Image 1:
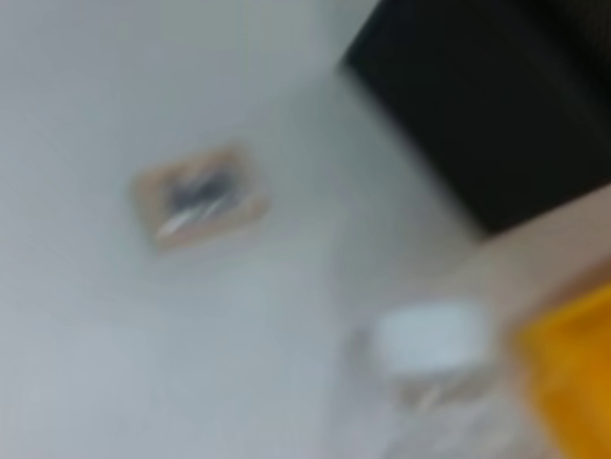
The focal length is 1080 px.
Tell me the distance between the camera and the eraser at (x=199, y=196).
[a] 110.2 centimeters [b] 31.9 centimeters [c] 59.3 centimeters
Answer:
b
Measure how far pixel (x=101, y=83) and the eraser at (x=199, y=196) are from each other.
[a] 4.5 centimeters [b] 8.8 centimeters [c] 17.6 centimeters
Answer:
a
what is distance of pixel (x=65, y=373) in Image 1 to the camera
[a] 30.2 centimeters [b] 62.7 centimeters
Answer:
a
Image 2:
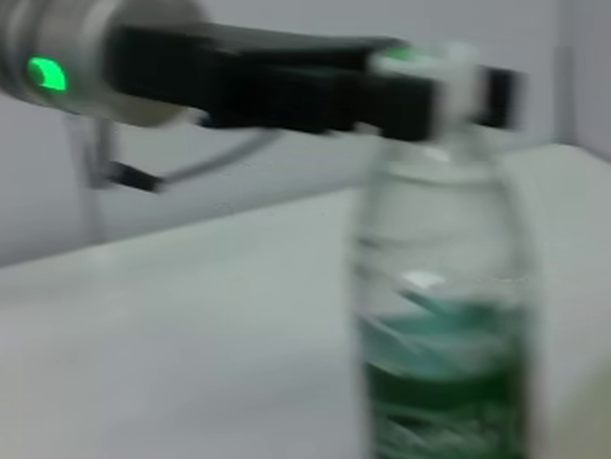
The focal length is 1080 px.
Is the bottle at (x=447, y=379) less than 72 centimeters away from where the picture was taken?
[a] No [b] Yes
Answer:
b
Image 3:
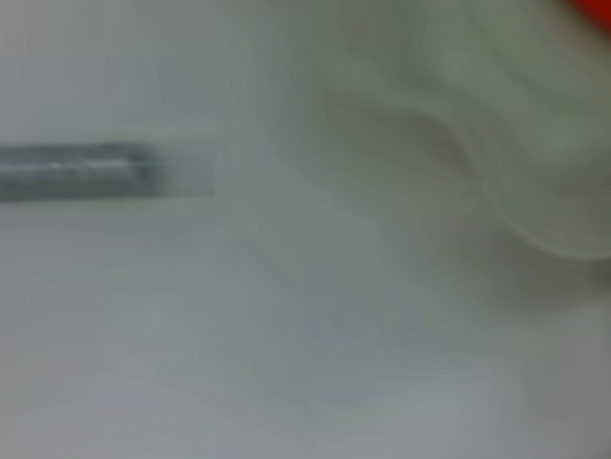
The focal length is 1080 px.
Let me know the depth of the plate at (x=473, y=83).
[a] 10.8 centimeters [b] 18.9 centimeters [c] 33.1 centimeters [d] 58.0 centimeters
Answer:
c
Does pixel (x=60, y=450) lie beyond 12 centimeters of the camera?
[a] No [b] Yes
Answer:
b
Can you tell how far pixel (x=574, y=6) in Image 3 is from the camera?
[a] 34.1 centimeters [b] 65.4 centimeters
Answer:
a
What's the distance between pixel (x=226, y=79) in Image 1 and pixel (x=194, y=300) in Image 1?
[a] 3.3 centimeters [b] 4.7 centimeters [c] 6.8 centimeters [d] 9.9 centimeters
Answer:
c
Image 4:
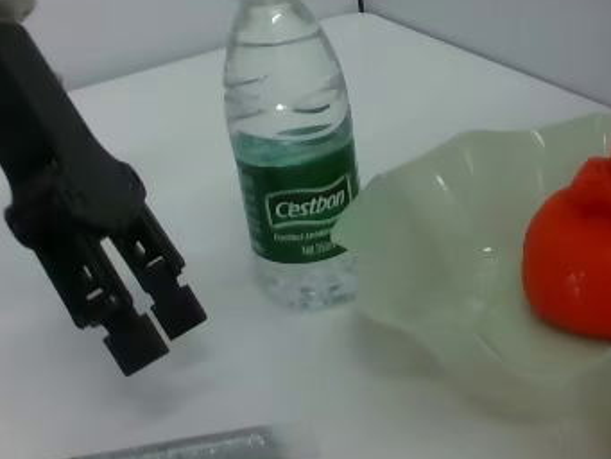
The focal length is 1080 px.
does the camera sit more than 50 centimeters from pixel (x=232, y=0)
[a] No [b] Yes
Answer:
b
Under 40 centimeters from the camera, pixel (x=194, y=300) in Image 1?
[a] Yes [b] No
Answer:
a
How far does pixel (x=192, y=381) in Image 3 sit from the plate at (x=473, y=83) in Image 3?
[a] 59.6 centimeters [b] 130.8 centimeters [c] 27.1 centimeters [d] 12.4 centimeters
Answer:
d
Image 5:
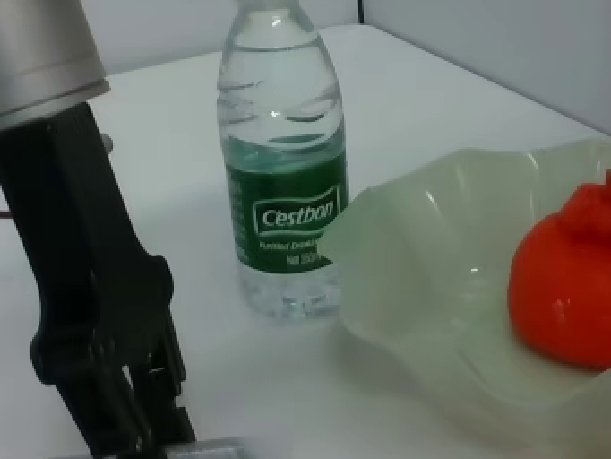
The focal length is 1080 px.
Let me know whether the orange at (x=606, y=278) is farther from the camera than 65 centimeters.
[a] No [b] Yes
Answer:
a
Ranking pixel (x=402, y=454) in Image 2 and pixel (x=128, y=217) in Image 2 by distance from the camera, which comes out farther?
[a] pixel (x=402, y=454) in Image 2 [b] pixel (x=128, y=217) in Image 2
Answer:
b
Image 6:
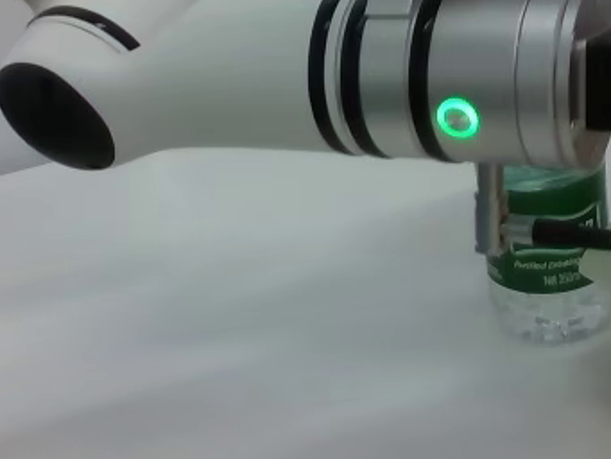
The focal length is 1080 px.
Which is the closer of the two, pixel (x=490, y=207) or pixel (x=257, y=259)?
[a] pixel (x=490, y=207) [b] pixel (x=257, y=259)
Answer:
a
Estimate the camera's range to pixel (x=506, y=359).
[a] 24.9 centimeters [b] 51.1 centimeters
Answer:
b
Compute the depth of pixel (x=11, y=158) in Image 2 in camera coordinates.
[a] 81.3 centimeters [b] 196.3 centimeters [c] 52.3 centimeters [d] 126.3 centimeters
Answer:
a
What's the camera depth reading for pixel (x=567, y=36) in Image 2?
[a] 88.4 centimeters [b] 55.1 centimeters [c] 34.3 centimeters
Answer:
a
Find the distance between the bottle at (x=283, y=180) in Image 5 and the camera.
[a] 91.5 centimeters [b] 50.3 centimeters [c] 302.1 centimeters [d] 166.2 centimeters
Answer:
b
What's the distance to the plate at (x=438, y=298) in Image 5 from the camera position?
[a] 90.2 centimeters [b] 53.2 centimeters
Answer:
b
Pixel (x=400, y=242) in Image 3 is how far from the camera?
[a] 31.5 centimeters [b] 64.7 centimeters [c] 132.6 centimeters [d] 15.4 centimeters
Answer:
a
